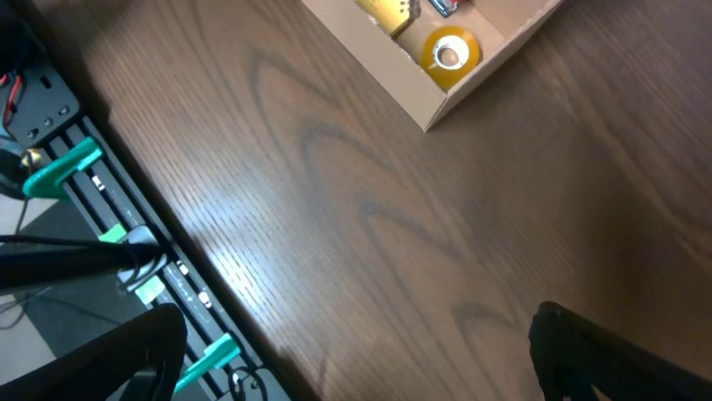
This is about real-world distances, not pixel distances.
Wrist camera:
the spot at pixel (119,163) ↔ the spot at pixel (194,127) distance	7.8 centimetres
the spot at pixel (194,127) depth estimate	37.3 centimetres
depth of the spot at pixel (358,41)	33.0 centimetres
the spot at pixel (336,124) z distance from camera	36.9 centimetres
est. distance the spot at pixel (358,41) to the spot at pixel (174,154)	21.8 centimetres
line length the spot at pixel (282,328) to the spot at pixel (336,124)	21.0 centimetres
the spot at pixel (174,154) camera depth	37.1 centimetres
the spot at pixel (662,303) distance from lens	34.7 centimetres
